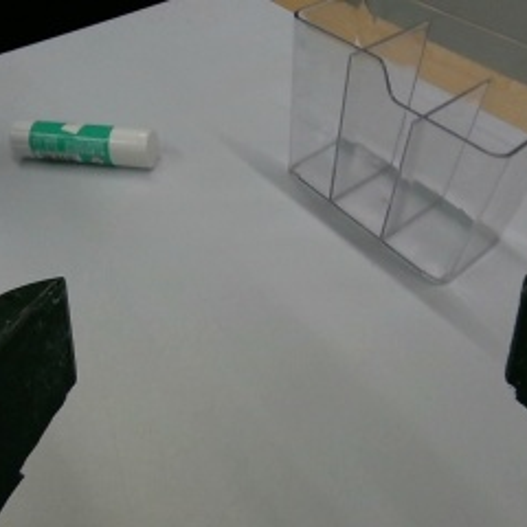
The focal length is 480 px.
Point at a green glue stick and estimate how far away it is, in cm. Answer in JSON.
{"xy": [106, 146], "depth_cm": 30.5}
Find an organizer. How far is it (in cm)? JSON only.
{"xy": [411, 60], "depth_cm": 25.6}
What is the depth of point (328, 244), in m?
0.275
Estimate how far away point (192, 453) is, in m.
0.201
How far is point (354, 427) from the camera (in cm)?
20.8
